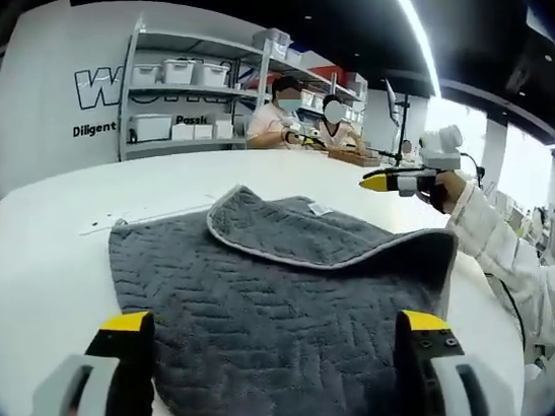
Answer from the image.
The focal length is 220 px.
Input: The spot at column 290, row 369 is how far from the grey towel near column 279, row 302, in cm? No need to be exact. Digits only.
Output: 7
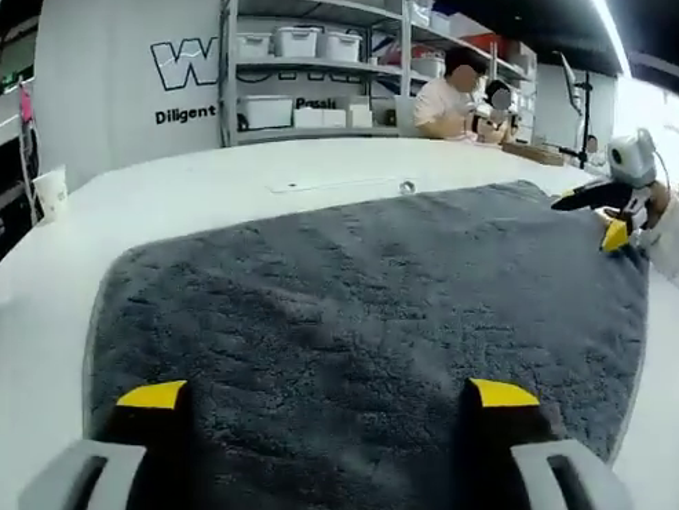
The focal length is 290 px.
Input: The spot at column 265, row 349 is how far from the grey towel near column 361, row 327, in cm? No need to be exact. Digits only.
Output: 5
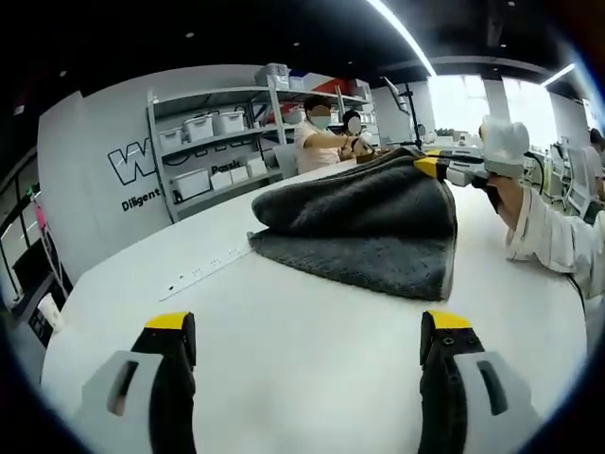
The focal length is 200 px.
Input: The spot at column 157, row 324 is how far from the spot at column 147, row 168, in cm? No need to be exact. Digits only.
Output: 257
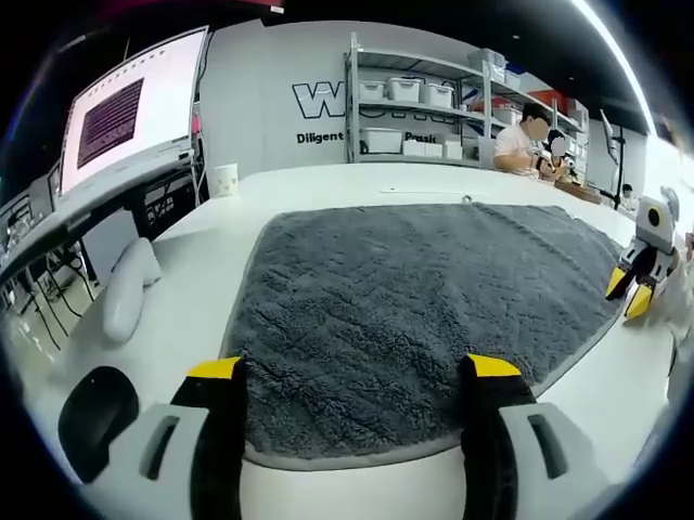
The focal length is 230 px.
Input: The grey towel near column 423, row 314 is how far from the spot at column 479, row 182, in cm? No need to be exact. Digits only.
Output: 67
